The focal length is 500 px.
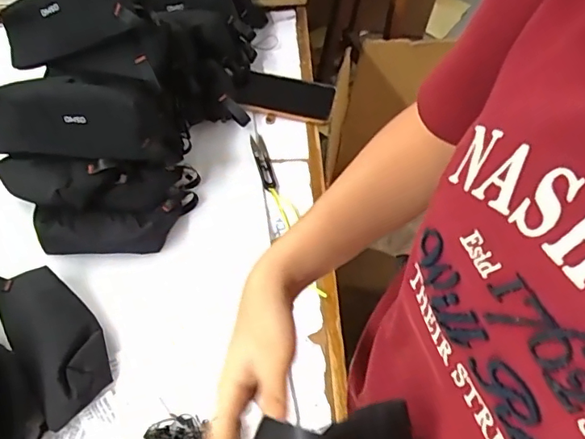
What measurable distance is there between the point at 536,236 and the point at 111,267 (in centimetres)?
52.7

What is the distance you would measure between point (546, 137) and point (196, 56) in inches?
24.06

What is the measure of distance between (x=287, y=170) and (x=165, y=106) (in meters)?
0.193

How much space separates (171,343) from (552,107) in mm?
484

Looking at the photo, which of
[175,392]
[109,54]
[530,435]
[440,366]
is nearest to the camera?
[530,435]

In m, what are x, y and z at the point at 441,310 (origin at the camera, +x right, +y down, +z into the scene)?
(0.072, 0.045, 0.256)

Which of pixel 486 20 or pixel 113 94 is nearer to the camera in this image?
pixel 486 20

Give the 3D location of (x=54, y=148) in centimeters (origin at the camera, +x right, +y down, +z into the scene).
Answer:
(-29.7, -8.9, 60.3)

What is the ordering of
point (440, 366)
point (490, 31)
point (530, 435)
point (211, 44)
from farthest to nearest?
1. point (211, 44)
2. point (490, 31)
3. point (440, 366)
4. point (530, 435)

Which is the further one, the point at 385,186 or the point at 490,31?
the point at 385,186

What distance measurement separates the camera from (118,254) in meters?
0.622

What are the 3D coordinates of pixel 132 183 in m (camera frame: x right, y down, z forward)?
(-0.206, -0.046, 0.632)

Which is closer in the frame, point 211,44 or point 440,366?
point 440,366

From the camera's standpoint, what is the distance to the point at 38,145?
602 millimetres

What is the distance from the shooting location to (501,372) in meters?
0.219

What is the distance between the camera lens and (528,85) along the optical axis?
0.768ft

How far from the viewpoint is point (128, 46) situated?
24.86 inches

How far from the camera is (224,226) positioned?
2.224 feet

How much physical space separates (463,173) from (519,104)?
36mm

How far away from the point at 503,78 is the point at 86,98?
47.4 cm

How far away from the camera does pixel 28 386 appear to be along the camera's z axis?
0.497m

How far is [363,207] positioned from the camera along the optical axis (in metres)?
0.377

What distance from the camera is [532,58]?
240 millimetres
